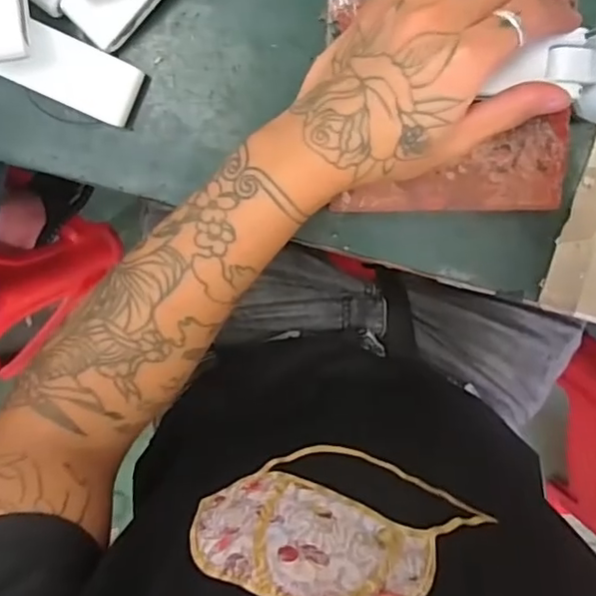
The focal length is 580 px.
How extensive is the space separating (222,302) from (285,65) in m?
0.164

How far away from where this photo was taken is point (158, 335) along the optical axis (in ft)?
1.086

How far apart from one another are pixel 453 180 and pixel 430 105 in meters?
0.084

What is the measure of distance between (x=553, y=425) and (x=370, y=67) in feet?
3.767

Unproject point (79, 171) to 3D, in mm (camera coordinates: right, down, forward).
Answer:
(-146, -87, 376)

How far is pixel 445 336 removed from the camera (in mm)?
576

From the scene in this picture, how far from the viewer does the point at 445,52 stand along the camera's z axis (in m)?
0.264

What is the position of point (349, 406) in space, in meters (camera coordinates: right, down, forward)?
(0.039, 0.080, 0.462)

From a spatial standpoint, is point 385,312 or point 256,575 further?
point 385,312

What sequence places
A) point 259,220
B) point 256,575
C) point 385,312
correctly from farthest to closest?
point 385,312 → point 259,220 → point 256,575

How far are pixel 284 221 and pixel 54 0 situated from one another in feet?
0.647

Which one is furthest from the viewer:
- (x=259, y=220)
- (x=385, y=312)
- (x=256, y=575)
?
(x=385, y=312)

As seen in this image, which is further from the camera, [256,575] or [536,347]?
[536,347]

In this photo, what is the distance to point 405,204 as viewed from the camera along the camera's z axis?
0.354m

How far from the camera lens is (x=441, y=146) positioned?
0.974 feet

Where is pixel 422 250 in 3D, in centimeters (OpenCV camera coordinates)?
(8.6, -3.6, 40.5)

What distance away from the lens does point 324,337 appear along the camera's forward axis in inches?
22.38

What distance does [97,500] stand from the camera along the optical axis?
0.329m

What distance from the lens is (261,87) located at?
370 mm

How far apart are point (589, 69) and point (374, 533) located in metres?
0.277

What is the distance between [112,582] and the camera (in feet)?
0.911

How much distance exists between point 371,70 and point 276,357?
29.3 centimetres
